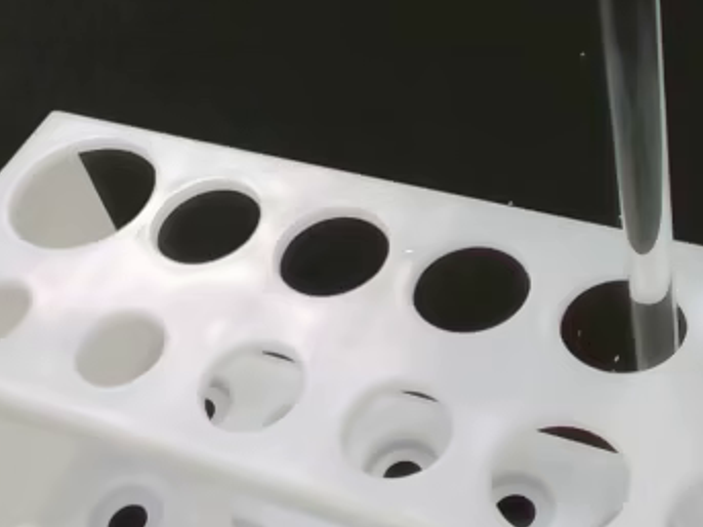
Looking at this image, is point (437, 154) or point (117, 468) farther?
point (437, 154)

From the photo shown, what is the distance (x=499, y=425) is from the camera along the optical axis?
8.17 inches

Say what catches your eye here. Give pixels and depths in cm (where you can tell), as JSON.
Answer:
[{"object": "white test tube rack", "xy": [415, 392], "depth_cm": 21.8}, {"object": "clear glass rod", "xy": [630, 105]}]

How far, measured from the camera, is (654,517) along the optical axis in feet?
0.629

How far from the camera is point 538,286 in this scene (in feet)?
0.738

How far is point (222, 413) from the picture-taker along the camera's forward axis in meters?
0.325

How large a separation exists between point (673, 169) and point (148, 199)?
0.158 metres

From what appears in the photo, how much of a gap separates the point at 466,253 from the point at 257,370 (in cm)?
10.7

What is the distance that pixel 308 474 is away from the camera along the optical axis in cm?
20.8

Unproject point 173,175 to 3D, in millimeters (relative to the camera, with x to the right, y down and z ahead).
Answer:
(-37, -18, 262)

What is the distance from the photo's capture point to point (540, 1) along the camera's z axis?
418 millimetres

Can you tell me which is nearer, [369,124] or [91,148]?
[91,148]

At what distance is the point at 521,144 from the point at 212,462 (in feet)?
0.623

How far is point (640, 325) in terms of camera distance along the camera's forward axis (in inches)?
8.33

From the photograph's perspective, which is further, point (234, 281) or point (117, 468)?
point (117, 468)

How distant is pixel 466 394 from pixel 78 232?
0.108m

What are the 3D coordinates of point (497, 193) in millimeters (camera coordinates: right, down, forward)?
(43, -20, 364)

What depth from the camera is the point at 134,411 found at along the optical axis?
0.735ft
